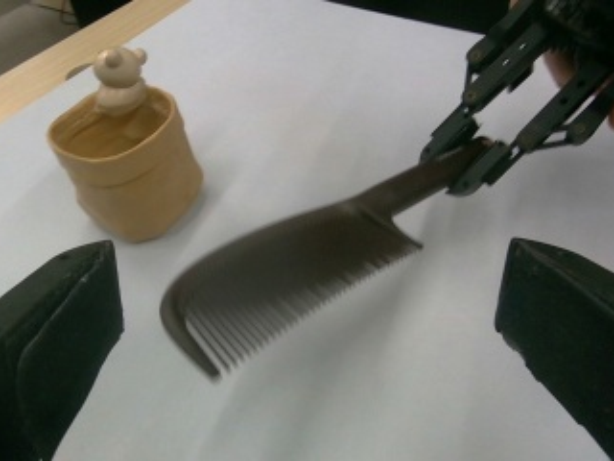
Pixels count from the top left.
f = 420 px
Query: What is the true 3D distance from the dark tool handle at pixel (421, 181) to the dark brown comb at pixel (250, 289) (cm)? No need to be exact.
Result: 11 cm
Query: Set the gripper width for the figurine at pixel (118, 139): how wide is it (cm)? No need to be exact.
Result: 7 cm
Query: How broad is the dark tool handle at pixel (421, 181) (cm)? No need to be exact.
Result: 2 cm
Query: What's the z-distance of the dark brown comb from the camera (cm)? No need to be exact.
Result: 17 cm
